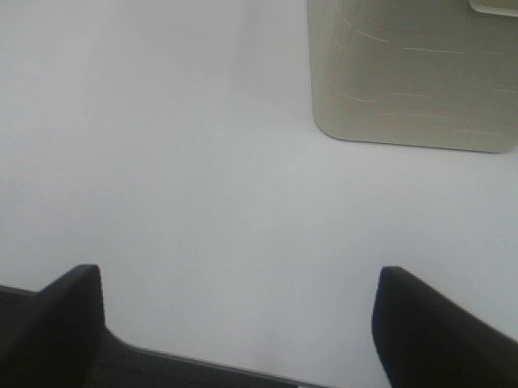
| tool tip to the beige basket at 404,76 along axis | 0.28 m. |
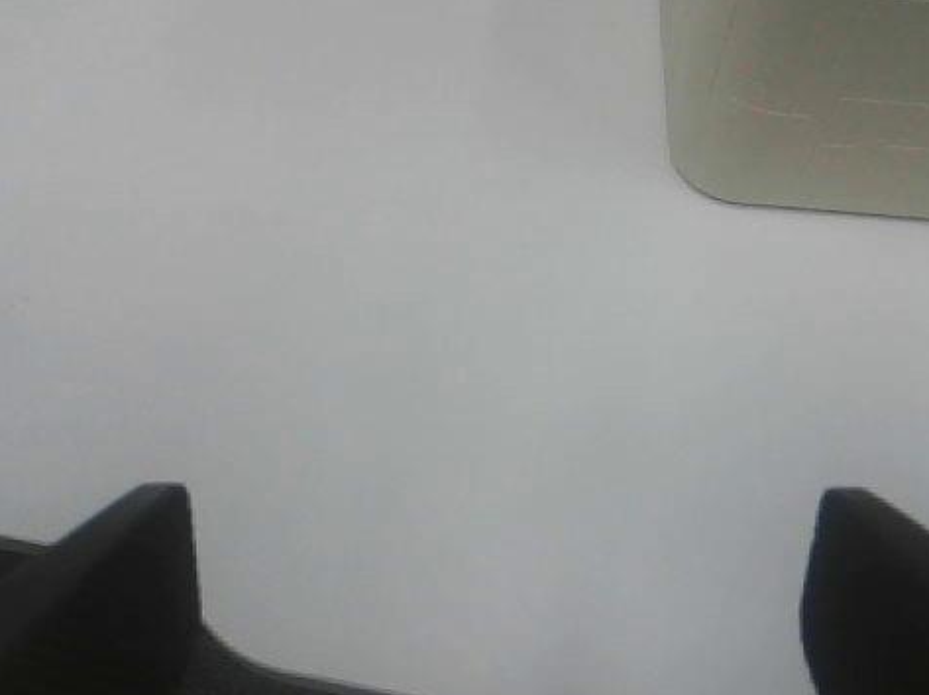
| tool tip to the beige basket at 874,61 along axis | 0.28 m. |
